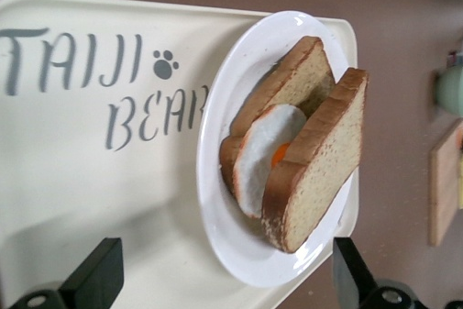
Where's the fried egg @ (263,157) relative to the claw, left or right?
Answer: right
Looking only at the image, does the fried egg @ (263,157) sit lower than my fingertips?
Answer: no
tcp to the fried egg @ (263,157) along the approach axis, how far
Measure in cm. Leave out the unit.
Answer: 10.4
